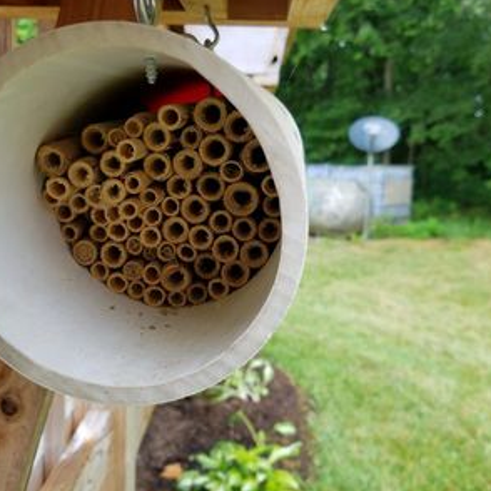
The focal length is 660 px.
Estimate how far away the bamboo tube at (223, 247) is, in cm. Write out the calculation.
Endpoints: (225, 234), (225, 263)
Real span ≈ 3.4 cm
Span in the image = 263 - 234 = 29 px
Distance from the camera = focal length * real span / span in the image = 660 * 3.4 / 29 = 77.4 cm
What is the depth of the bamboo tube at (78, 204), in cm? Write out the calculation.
Endpoints: (78, 192), (78, 215)
Real span ≈ 2.8 cm
Span in the image = 215 - 192 = 23 px
Distance from the camera = focal length * real span / span in the image = 660 * 2.8 / 23 = 80.3 cm
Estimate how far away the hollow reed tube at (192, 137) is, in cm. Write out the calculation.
Endpoints: (178, 137), (203, 137)
Real span ≈ 2.8 cm
Span in the image = 203 - 178 = 25 px
Distance from the camera = focal length * real span / span in the image = 660 * 2.8 / 25 = 73.9 cm
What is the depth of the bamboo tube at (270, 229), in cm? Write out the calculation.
Endpoints: (268, 217), (268, 243)
Real span ≈ 3.0 cm
Span in the image = 243 - 217 = 26 px
Distance from the camera = focal length * real span / span in the image = 660 * 3.0 / 26 = 76.2 cm
